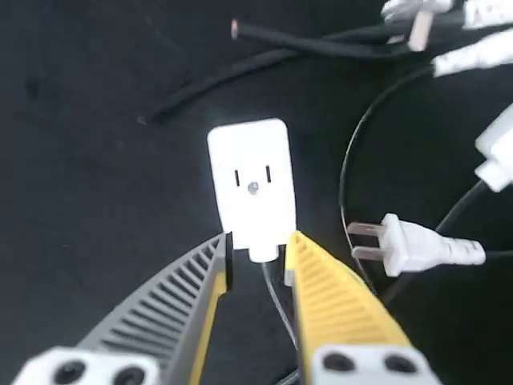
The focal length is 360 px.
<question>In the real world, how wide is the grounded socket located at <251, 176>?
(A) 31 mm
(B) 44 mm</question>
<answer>(A) 31 mm</answer>
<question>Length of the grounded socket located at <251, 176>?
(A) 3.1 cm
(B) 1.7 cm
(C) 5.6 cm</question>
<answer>(C) 5.6 cm</answer>
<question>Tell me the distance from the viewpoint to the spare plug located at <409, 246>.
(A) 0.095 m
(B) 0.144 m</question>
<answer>(B) 0.144 m</answer>
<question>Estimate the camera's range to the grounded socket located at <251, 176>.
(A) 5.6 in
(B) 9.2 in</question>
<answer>(A) 5.6 in</answer>
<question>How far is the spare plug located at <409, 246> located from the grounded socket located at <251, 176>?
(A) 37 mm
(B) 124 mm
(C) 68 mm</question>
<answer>(C) 68 mm</answer>
